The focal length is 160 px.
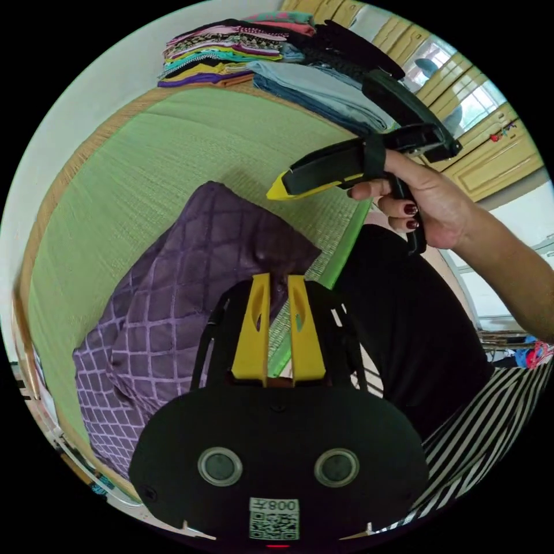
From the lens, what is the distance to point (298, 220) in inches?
8.26

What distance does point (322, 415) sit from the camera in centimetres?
4.2

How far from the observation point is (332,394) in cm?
4.8

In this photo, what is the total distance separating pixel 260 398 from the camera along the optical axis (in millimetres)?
48

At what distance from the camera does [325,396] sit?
0.157 ft

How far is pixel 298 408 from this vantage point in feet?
0.146

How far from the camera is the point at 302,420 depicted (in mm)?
41

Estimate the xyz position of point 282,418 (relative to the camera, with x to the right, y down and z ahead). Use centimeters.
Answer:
(0.1, 4.4, 4.2)

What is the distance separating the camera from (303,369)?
0.211ft

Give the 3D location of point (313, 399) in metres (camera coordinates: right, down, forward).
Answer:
(0.011, 0.041, 0.047)

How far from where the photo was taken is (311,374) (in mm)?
62

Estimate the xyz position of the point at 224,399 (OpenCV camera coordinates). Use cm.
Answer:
(-2.0, 4.1, 4.7)
